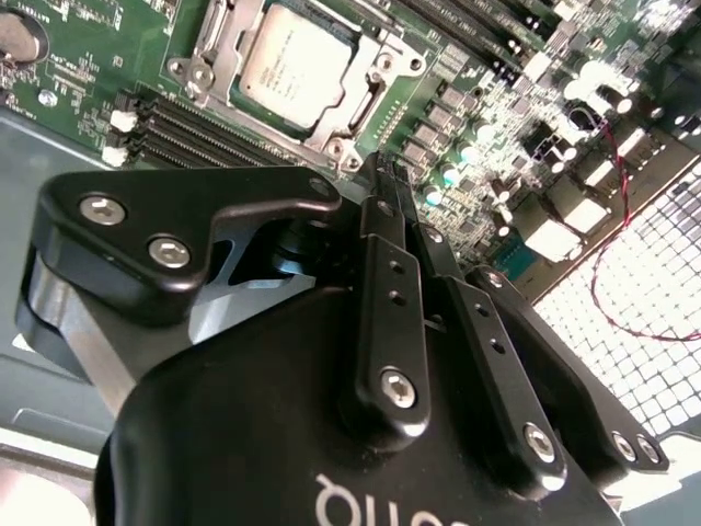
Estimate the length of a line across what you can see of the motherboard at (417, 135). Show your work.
Real size: about 29.3 cm
Edges: (65, 135), (654, 135)
Size in pixels = 654 - 65 = 589 px
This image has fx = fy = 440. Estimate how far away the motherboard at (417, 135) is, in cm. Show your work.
Distance from the camera = focal length * real size / size in pixels = 440 * 29.3 / 589 = 21.9 cm
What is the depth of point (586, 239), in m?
0.218
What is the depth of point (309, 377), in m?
0.073
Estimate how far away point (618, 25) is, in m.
0.185
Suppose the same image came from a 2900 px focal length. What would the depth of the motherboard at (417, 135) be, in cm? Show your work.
Distance from the camera = focal length * real size / size in pixels = 2900 * 29.3 / 589 = 144.3 cm
